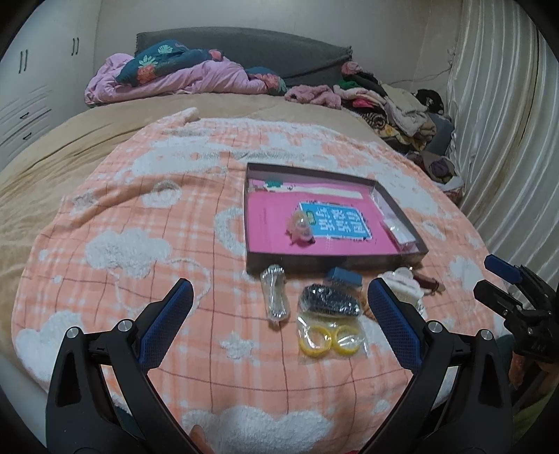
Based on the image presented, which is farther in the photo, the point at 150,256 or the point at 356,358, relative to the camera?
the point at 150,256

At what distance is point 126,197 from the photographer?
31.2 centimetres

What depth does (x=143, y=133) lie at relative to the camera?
1.775 ft

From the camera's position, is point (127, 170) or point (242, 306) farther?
point (127, 170)

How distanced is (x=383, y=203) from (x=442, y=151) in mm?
1781

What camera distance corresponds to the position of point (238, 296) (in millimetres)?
237

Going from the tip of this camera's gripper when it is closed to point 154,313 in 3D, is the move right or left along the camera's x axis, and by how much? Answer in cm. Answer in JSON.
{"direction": "left", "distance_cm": 5.2}

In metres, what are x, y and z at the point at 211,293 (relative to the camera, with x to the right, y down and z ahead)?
(-0.078, 0.082, 0.230)

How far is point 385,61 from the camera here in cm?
163.1

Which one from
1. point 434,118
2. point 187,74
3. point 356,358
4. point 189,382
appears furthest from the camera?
point 434,118

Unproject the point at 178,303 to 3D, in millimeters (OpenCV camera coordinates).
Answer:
(-48, 39, 90)

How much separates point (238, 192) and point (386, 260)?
0.275 metres

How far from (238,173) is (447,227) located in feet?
1.775

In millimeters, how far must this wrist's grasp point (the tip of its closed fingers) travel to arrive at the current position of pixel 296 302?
133

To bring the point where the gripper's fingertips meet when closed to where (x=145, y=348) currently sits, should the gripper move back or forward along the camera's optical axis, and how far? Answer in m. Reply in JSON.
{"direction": "back", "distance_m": 0.075}

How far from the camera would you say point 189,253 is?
26.5 cm

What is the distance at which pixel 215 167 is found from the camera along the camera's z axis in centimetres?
43.1

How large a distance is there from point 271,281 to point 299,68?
2078 millimetres

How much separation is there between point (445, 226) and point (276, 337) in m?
0.511

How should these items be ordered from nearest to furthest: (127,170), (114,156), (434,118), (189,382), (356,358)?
(189,382), (356,358), (127,170), (114,156), (434,118)

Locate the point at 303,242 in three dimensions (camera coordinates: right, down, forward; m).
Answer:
(0.037, 0.030, 0.319)

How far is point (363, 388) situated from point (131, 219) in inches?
15.83

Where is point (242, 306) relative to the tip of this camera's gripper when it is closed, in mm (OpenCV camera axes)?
(-41, 61, 99)

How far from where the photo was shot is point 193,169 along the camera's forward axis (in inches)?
16.39

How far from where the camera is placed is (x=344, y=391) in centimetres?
17.1

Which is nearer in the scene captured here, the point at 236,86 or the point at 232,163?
the point at 232,163

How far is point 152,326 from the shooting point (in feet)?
0.216
